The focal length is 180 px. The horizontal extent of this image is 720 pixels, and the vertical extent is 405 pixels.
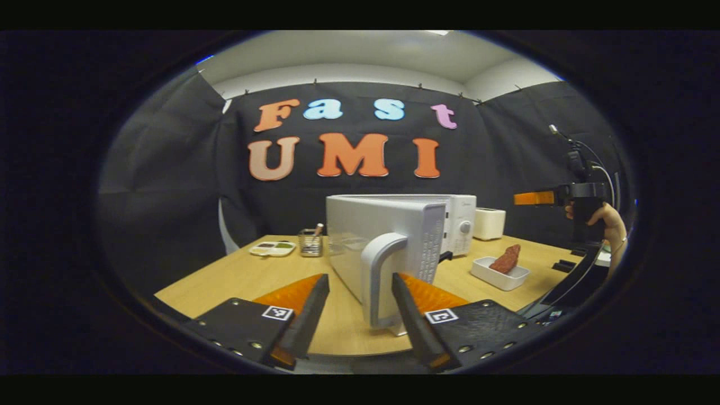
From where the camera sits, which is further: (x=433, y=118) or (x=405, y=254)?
(x=433, y=118)

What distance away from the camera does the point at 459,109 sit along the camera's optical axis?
1.024 m

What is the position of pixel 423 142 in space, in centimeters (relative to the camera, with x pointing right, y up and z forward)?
(38.8, 43.8, 99.0)

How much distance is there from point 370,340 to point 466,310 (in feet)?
0.698

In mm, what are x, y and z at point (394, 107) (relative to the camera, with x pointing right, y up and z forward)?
(219, 712, 979)

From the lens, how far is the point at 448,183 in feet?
3.296

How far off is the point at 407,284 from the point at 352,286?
0.246m

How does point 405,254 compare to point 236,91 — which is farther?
point 236,91

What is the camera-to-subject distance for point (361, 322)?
0.825ft

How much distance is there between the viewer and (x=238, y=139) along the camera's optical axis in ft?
3.099

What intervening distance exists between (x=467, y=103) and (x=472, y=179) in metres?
0.756

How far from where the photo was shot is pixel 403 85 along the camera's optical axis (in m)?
1.004

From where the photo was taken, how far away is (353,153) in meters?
0.949

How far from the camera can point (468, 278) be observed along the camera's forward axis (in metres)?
0.360

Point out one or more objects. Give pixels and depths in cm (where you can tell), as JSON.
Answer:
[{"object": "white microwave oven", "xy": [450, 222], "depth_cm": 51.2}, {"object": "wire mesh holder", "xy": [307, 242]}, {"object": "light wooden table", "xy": [236, 275], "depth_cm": 38.1}, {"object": "small white palette-like tray", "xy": [273, 248], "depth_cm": 63.6}, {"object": "white curved handle", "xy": [378, 281]}, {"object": "shallow white rectangular dish", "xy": [499, 274], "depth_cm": 27.8}]

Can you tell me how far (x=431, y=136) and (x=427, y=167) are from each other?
243 millimetres

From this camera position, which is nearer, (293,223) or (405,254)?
(405,254)

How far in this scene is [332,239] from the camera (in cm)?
44.5
